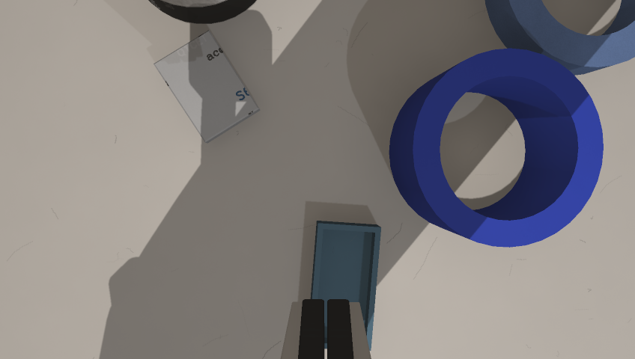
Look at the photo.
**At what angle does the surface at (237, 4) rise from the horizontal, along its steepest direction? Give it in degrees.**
90 degrees

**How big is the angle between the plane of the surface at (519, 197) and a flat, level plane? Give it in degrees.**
90 degrees

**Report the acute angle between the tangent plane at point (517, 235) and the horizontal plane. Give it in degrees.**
0 degrees

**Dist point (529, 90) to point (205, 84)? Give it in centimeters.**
18.5 cm

